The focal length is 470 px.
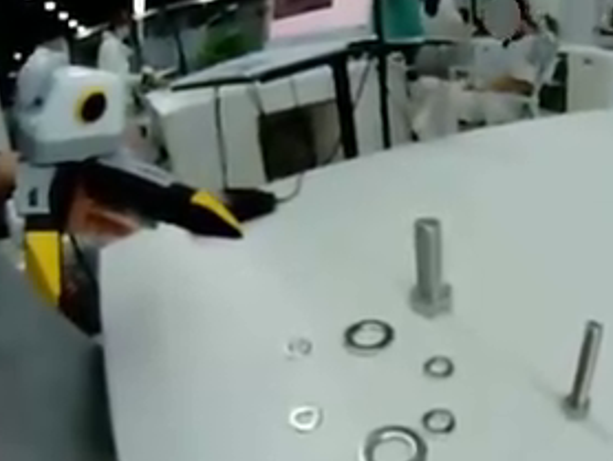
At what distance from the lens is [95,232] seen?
0.353 metres

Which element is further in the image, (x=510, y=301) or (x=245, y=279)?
(x=245, y=279)

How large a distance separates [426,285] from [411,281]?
0.051m

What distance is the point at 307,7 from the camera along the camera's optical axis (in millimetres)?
878

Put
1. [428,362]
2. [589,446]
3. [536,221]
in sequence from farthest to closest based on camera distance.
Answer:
[536,221], [428,362], [589,446]

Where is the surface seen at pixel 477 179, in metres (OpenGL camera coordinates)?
(0.210, 0.069, -0.558)

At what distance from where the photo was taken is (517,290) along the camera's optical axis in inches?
12.91

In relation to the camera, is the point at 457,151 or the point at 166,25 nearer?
the point at 457,151

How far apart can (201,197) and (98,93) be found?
114 mm

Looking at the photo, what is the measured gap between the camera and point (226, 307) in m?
0.383

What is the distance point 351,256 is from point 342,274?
0.031 metres

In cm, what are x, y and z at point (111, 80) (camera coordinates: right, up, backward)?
(-14.3, 11.2, -30.7)

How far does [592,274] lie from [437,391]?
0.184 m

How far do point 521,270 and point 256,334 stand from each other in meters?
0.217

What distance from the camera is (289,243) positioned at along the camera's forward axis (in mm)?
471

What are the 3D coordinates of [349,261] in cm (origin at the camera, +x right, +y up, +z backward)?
(3.8, -2.7, -41.4)

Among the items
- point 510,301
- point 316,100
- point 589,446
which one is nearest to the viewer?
point 589,446

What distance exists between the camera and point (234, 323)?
1.180ft

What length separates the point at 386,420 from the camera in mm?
240

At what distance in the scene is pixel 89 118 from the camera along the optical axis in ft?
0.992

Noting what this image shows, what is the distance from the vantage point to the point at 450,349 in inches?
11.11

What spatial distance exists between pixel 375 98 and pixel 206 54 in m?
1.458
